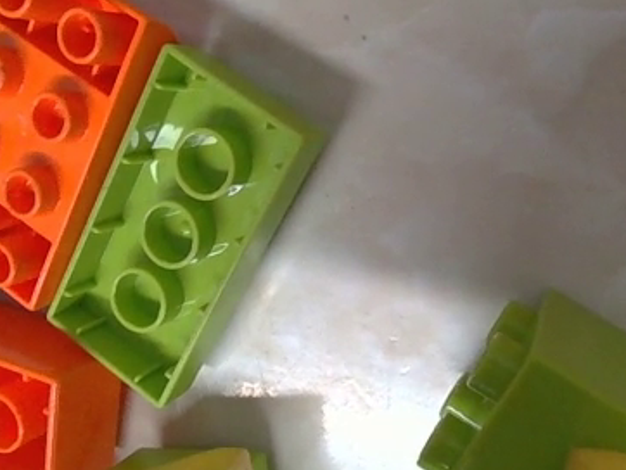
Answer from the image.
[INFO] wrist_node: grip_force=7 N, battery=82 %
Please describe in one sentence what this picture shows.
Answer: Several orange and green plastic toy building bricks are lying on a pale, shiny, mottled surface.
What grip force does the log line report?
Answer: The log line reports a grip force of 7 N.
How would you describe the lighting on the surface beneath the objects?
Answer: The lighting is uneven, with a bright reflection near the bottom and soft shadows elsewhere.
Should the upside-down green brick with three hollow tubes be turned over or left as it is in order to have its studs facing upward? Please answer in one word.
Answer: Over
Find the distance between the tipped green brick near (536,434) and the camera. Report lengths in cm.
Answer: 9.3
